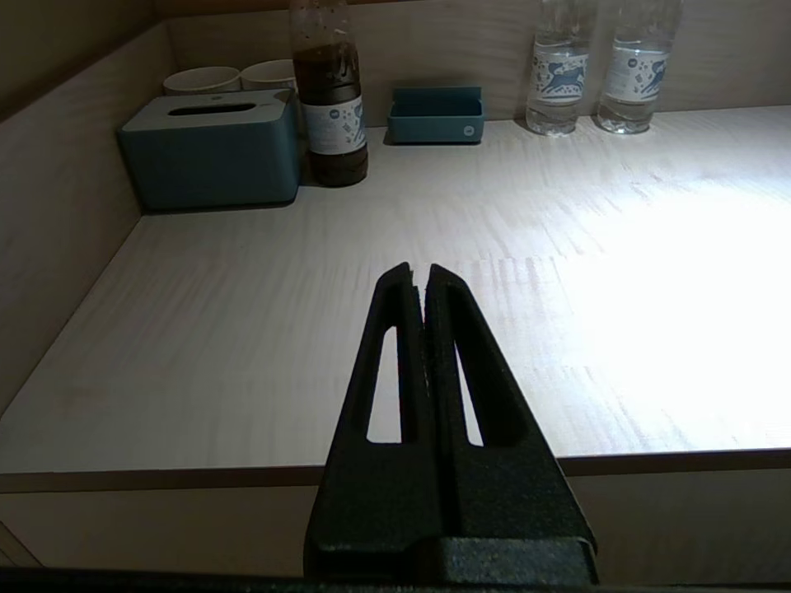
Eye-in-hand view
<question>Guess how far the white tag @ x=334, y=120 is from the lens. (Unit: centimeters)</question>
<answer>53.5cm</answer>
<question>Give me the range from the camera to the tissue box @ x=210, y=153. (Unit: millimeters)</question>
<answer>518mm</answer>
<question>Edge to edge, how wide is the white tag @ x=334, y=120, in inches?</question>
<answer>2.3in</answer>
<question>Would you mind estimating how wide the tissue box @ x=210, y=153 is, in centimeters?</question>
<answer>16.8cm</answer>
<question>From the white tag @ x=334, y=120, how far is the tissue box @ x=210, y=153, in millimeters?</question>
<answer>126mm</answer>
